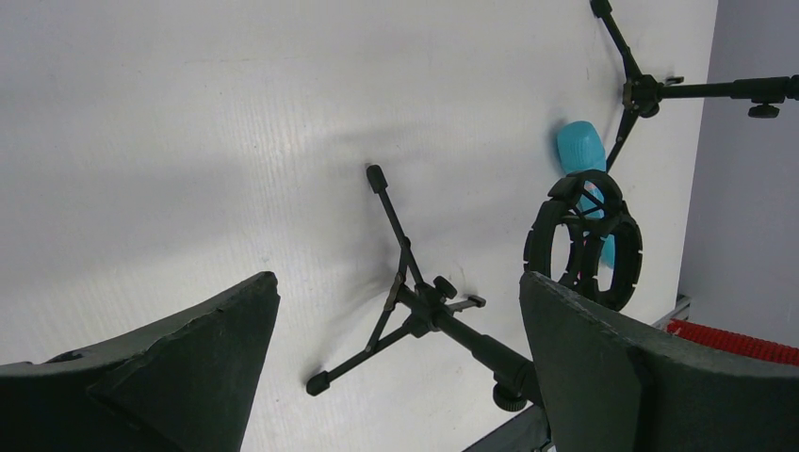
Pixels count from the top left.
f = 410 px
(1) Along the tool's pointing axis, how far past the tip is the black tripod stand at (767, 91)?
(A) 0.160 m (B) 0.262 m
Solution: (B)
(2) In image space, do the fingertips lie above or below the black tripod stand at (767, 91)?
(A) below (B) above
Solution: (A)
